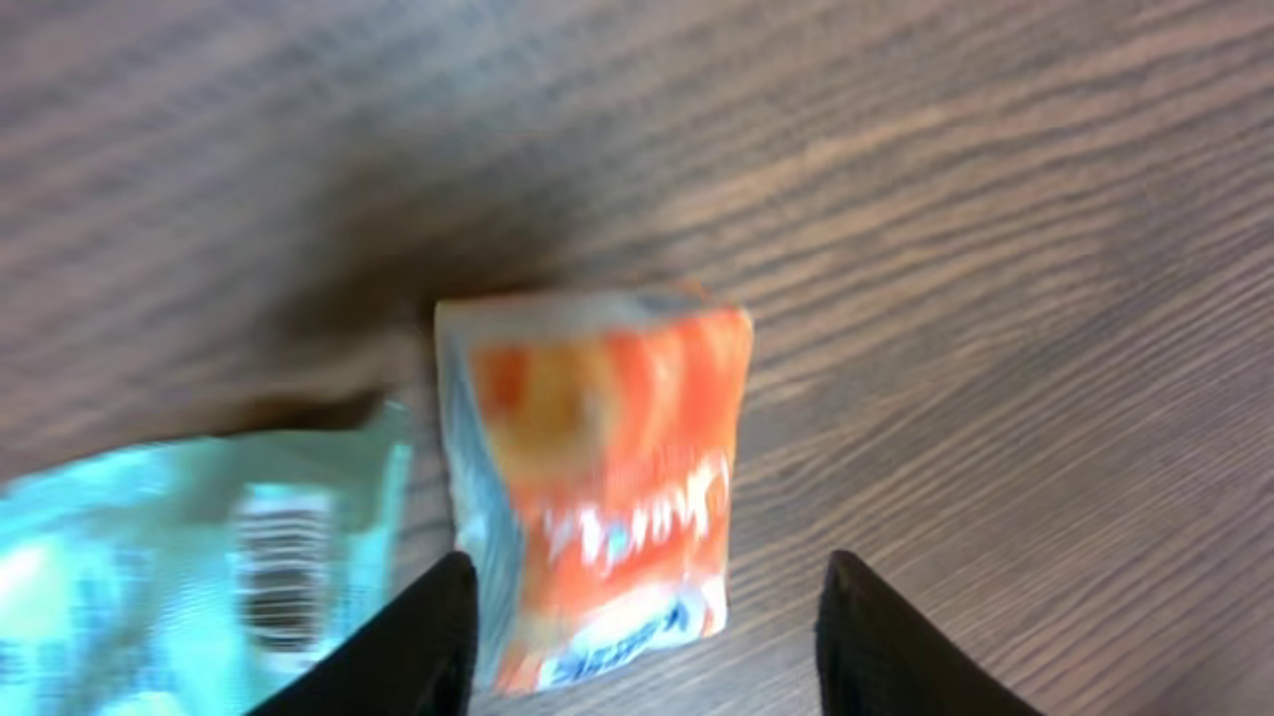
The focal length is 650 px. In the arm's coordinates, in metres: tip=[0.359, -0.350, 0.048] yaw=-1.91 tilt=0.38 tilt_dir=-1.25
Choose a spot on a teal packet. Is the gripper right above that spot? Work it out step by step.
Teal packet: pixel (196, 547)
Going straight down, the gripper lands at: (601, 525)
Offset right in the picture: about -0.066 m
Offset up in the picture: about -0.001 m
Picture right, in the arm's axes = (cos(yaw), sin(yaw)) = (cos(-1.91), sin(-1.91)) = (-0.333, -0.943)
Picture up, in the arm's axes = (-sin(yaw), cos(yaw)) = (0.943, -0.333)
Move = offset right * picture right + offset up * picture up = -0.066 * (-0.333, -0.943) + (-0.001) * (0.943, -0.333) = (0.021, 0.063) m
Target = tip + move = (0.359, -0.350) + (0.021, 0.063) = (0.380, -0.287) m
Length of the move = sqrt(0.021^2 + 0.063^2) = 0.066 m
Lined up (within 0.02 m)? 0.066 >= 0.02, so no
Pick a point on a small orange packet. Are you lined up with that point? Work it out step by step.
Small orange packet: pixel (590, 378)
Going straight down, the gripper lands at: (601, 525)
Offset right in the picture: about -0.001 m
Offset up in the picture: about 0.026 m
Picture right, in the arm's axes = (cos(yaw), sin(yaw)) = (cos(-1.91), sin(-1.91)) = (-0.333, -0.943)
Picture up, in the arm's axes = (-sin(yaw), cos(yaw)) = (0.943, -0.333)
Move = offset right * picture right + offset up * picture up = -0.001 * (-0.333, -0.943) + 0.026 * (0.943, -0.333) = (0.025, -0.008) m
Target = tip + move = (0.359, -0.350) + (0.025, -0.008) = (0.384, -0.358) m
Length of the move = sqrt(0.025^2 + (-0.008)^2) = 0.026 m
Lined up (within 0.02 m)? 0.026 >= 0.02, so no
